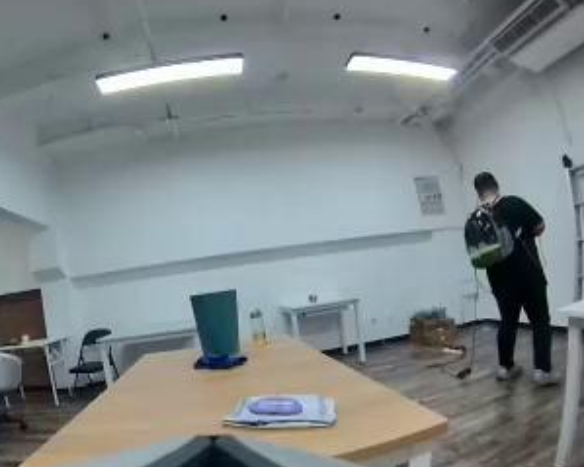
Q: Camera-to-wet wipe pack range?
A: It's roughly 0.52 m from the lens.
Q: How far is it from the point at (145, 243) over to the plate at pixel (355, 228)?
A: This photo doesn't show any plate.
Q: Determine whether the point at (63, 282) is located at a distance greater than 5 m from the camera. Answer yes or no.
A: No
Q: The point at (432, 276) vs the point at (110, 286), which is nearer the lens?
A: Looks like the point at (110, 286).
